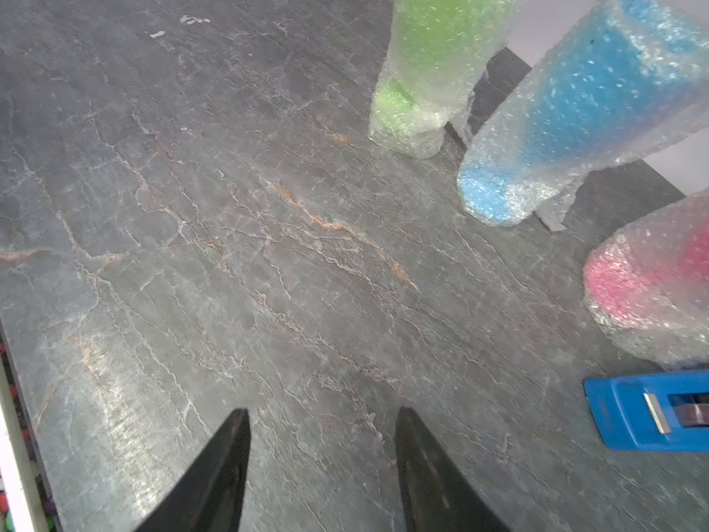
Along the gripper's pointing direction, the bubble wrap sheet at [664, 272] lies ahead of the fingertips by 17 centimetres.
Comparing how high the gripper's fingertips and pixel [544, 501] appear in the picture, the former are higher.
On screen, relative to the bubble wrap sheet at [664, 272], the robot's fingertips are lower.
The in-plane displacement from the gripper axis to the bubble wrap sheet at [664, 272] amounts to 30 centimetres right and 4 centimetres down.
